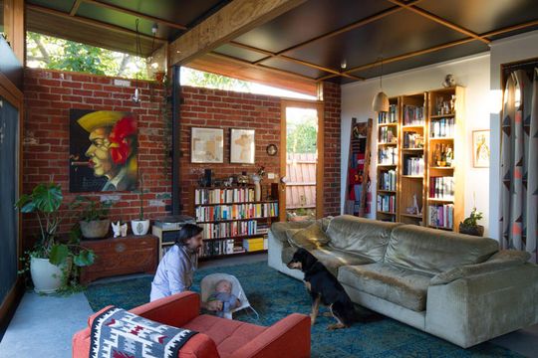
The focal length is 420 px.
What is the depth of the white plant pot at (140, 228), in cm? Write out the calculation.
Opposite edges: (131, 226), (149, 226)
True span ≈ 25.2 cm
Span in pixels = 149 - 131 = 18 px
Distance = focal length * true span / span in pixels = 420 * 25.2 / 18 = 588.0 cm
